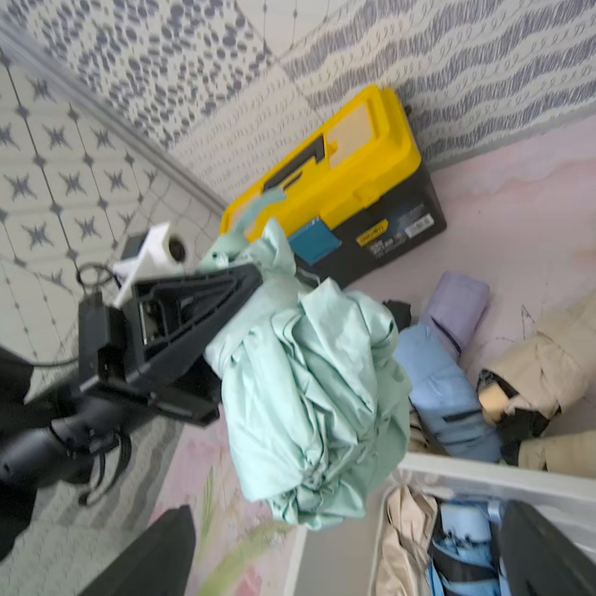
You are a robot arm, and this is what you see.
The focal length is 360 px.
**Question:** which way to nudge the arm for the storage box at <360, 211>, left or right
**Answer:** Right.

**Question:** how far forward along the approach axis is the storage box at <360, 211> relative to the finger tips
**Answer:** 44.4 cm.

